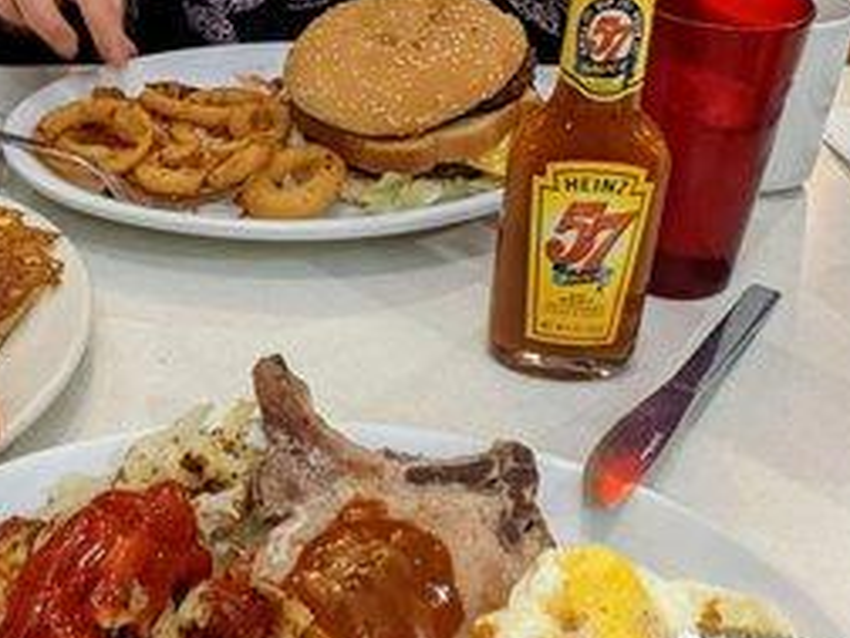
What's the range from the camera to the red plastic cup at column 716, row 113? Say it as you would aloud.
Seven hundred ninety-nine millimetres.
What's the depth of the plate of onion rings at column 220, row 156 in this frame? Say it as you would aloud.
Eight hundred ninety-seven millimetres.
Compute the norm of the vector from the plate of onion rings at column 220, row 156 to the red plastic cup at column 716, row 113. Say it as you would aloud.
Two hundred eleven millimetres.
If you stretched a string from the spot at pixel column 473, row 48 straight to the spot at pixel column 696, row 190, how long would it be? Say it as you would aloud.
One hundred forty-three millimetres.
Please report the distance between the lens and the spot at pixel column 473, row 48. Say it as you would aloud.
Nine hundred seven millimetres.
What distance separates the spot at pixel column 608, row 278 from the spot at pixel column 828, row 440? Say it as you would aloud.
Ninety-eight millimetres.
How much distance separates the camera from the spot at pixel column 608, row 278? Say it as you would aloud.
Seven hundred fifty-six millimetres.
